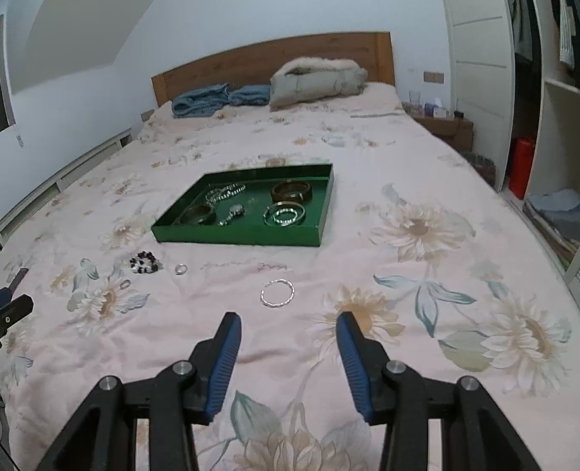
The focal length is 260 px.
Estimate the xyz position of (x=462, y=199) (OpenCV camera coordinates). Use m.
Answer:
(0.309, -0.069, 0.390)

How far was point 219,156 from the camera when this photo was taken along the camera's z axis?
78.0cm

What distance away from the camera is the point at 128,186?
751 millimetres

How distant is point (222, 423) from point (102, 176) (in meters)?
1.309

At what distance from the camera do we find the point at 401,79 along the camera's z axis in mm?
1497

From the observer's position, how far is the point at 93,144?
63.93 inches

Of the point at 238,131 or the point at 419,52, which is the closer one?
the point at 238,131

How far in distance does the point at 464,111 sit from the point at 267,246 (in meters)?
1.827

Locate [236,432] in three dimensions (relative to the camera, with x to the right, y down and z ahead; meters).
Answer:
(-0.046, 0.168, 0.172)

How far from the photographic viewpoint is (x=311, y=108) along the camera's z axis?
4.043 ft

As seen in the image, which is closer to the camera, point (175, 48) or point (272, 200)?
point (272, 200)

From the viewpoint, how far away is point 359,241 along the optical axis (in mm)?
342

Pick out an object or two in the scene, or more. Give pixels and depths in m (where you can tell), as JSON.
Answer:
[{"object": "silver twisted bangle", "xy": [277, 293]}, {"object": "dark beaded bracelet", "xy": [145, 261]}, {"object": "thin chain", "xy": [262, 268]}, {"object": "green tray", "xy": [233, 238], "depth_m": 0.383}]

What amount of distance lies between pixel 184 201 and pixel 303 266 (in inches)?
12.82

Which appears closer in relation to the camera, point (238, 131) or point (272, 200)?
point (272, 200)

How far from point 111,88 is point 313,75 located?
1.865m

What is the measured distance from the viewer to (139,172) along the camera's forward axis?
0.879m

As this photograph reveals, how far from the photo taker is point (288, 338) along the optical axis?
245 millimetres
